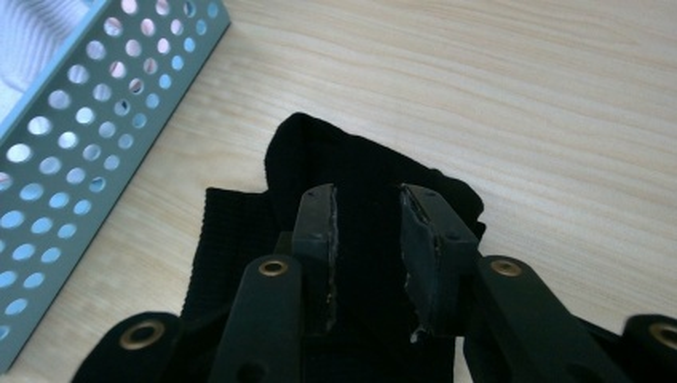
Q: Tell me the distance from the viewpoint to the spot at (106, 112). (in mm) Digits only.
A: 187
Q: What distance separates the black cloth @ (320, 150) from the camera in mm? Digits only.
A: 206
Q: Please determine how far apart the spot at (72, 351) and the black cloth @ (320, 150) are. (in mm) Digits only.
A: 182
